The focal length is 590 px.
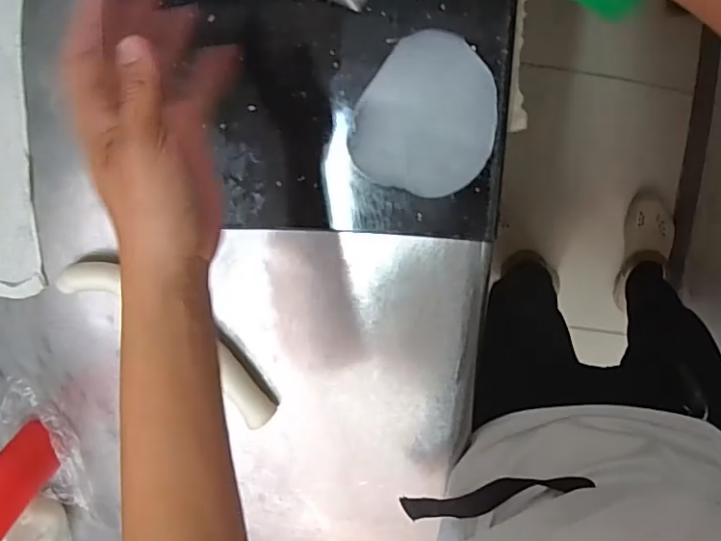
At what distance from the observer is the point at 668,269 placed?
1.153 meters

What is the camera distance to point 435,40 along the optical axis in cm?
39.3

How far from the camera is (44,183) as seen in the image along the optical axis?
50.4 cm

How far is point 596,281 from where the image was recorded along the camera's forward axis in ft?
4.146

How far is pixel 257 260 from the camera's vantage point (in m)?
0.487

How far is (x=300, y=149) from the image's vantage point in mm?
435

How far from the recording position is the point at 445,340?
0.498 m

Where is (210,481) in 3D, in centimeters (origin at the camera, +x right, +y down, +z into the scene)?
(-8.3, 10.9, 29.6)

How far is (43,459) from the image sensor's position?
56.1 centimetres

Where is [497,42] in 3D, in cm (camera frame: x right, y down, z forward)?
(8.9, -16.4, 38.6)

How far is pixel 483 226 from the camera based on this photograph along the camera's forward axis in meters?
0.433

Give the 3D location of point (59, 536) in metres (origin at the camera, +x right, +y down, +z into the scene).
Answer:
(-0.386, 0.303, 0.612)

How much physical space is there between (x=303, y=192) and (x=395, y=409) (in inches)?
8.38
